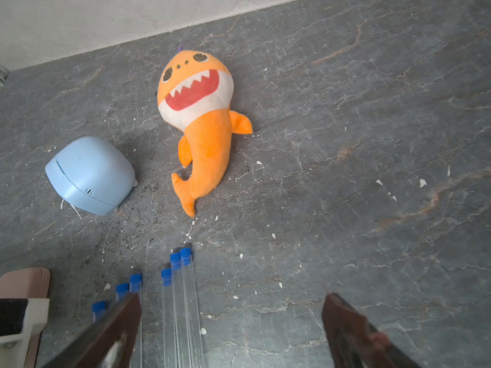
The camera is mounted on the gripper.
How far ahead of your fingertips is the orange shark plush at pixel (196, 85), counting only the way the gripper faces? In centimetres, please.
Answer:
24.6 cm
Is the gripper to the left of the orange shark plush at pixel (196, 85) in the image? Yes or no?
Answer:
no
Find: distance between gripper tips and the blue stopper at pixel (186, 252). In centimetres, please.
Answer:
20.4 cm
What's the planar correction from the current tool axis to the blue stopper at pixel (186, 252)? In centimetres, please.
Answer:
left: 6.7 cm, then down: 11.8 cm
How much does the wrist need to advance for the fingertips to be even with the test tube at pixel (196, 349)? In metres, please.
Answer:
0.080 m
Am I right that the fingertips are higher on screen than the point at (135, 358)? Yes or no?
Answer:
yes
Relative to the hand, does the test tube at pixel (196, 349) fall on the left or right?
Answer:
left
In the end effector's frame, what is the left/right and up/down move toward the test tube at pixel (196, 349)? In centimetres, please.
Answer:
left: 4.7 cm, then down: 19.6 cm
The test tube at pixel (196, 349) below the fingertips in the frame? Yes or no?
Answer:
yes
